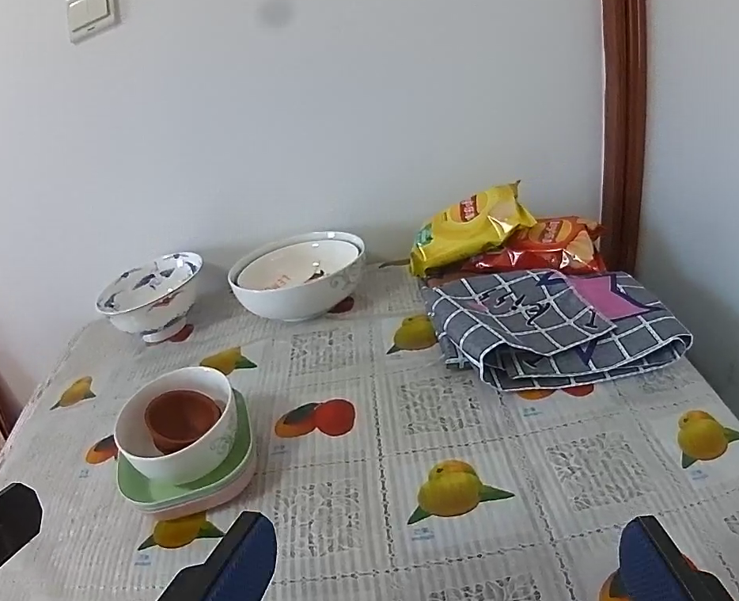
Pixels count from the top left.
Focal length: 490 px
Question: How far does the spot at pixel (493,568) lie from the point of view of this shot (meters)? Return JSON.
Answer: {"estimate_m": 0.301}

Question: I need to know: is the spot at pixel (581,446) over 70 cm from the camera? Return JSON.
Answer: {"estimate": false}

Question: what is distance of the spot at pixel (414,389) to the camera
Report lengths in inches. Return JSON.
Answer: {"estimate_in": 19.6}

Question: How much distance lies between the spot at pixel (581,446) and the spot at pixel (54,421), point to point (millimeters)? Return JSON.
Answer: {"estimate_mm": 648}

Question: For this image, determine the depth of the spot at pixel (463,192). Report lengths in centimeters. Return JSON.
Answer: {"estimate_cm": 77.8}

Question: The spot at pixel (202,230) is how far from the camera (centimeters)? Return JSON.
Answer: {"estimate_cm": 77.2}

